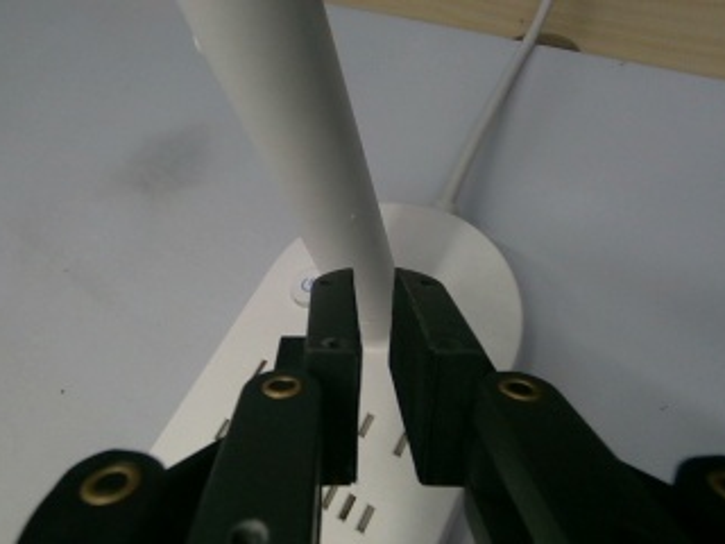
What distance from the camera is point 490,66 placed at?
0.888 ft

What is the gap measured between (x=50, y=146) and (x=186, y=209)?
0.465 ft

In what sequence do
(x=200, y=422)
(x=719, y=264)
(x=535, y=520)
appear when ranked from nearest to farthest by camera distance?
(x=535, y=520) → (x=200, y=422) → (x=719, y=264)

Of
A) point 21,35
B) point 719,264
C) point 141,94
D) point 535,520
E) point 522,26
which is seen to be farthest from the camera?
point 21,35

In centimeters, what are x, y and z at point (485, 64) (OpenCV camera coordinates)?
(6.6, -11.2, 27.2)

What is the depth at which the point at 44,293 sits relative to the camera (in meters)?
0.25

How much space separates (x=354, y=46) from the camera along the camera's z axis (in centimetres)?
30.3

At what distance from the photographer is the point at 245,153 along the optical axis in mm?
274

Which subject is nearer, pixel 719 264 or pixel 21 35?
pixel 719 264

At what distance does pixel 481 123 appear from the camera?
246 mm

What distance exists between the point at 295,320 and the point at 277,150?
10.1 centimetres

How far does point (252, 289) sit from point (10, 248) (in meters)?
0.17

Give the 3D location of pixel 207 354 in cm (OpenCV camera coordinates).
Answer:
(-6.9, 3.7, 21.4)

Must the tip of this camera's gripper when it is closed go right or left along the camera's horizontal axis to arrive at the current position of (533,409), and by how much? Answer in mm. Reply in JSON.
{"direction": "right", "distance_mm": 23}

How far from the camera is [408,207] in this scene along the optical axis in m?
0.20

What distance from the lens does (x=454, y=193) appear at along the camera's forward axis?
229 millimetres

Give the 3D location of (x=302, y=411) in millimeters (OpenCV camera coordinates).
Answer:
(-8, 18, 64)

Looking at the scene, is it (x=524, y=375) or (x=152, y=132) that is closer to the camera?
(x=524, y=375)

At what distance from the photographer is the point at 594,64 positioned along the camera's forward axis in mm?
256

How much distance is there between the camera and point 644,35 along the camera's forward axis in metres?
0.26

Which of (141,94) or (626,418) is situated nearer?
(626,418)

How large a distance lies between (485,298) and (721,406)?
8.3 centimetres

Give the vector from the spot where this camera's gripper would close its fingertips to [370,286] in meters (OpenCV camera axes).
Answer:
(0.002, -0.003, 0.012)

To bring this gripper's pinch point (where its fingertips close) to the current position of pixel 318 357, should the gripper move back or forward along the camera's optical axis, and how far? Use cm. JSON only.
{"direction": "back", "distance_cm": 3.9}

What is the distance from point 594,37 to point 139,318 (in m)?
0.28

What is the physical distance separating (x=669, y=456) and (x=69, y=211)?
313mm

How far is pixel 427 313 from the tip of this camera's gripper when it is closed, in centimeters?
2.8
